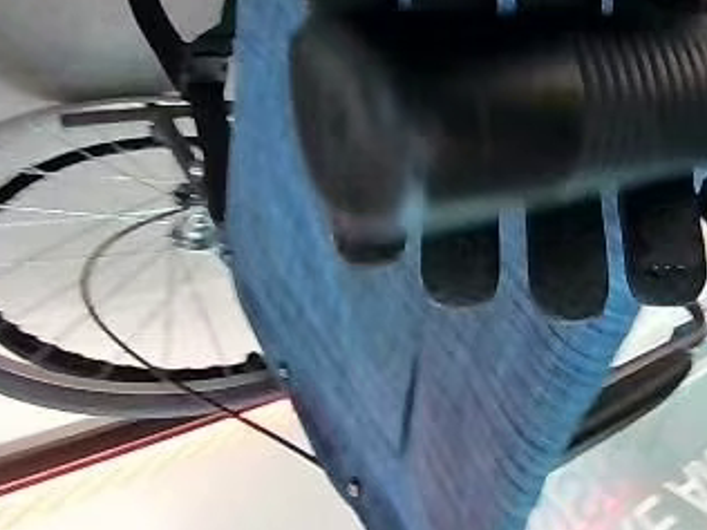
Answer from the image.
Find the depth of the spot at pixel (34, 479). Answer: 50.5 inches
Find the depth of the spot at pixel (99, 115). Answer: 34.3 inches
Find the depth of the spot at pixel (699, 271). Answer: 4.3 inches
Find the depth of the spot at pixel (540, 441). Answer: 10.0 inches
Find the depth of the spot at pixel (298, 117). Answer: 4.2 inches
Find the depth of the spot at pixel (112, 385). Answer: 24.2 inches
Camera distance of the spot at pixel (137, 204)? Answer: 38.3 inches
